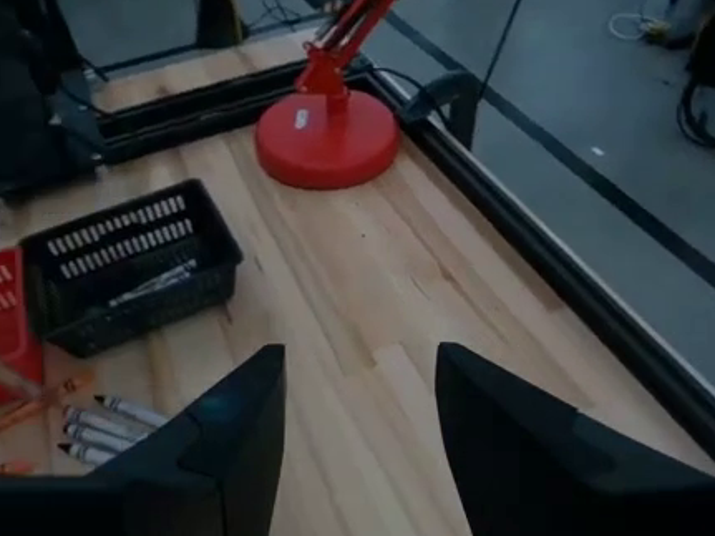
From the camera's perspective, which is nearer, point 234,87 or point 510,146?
point 234,87

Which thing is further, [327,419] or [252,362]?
[327,419]

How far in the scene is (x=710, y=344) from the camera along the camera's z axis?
144.3cm

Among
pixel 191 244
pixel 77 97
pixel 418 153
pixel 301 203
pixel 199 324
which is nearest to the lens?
pixel 199 324

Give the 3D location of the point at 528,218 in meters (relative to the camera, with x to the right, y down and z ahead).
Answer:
(0.144, -0.042, 0.471)

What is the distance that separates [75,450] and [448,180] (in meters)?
0.394

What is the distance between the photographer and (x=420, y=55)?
254.9 cm

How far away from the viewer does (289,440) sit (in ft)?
1.163

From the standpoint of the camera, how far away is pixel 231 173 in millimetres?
545

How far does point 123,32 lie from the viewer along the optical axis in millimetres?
2673

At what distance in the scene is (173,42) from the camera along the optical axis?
2.588 meters

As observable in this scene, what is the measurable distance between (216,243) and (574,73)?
7.638 ft

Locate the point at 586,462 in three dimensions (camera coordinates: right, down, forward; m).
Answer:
(0.026, 0.022, 0.064)

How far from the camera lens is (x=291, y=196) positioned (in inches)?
20.47

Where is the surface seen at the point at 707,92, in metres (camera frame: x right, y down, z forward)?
(1.342, -0.677, 2.183)

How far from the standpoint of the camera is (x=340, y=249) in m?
0.472

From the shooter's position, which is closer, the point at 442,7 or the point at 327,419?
the point at 327,419

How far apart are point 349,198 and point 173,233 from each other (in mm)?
167

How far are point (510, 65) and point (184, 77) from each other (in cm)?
207.1

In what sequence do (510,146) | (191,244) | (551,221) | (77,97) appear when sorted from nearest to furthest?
(191,244), (77,97), (551,221), (510,146)

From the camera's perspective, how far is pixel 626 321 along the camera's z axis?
1.311 feet

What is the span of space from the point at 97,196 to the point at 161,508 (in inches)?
21.61

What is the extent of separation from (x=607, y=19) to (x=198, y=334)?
9.600 ft
